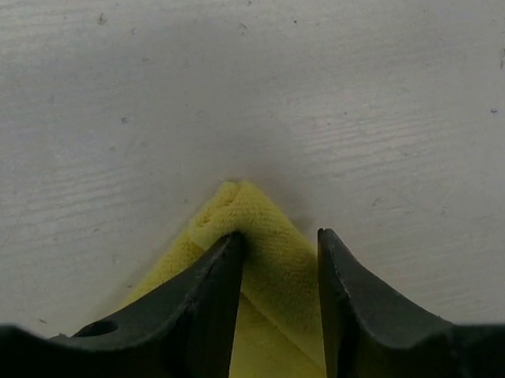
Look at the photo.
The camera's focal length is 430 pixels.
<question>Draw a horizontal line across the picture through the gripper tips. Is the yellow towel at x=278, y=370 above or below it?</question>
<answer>The yellow towel at x=278, y=370 appears below the gripper tips in the picture.</answer>
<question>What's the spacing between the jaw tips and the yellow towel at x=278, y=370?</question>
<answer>The yellow towel at x=278, y=370 is 64 mm away.</answer>
